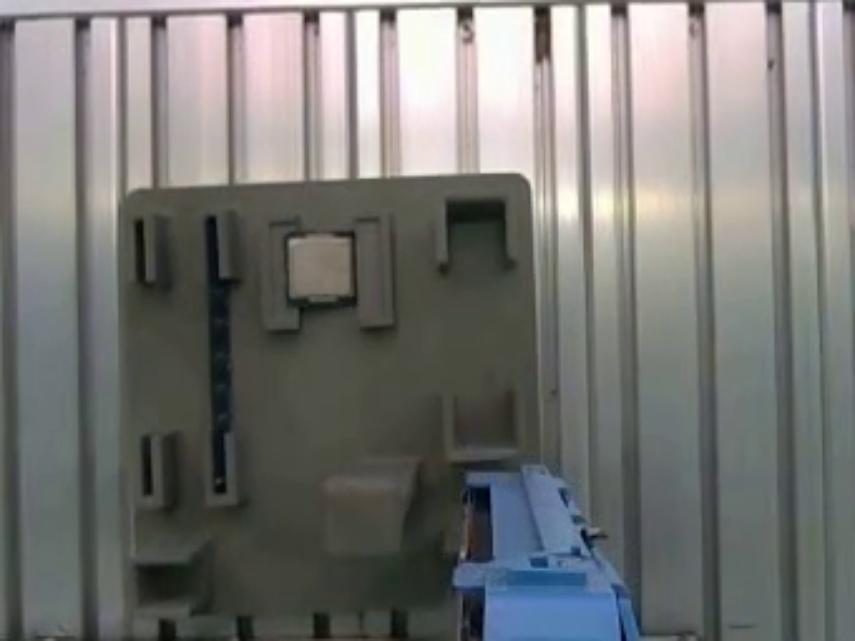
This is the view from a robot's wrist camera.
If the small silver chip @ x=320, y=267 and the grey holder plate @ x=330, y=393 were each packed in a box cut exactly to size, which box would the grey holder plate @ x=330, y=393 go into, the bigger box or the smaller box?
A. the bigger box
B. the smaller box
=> A
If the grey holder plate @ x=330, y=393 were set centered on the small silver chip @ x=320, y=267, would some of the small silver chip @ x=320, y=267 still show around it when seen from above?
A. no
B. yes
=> A
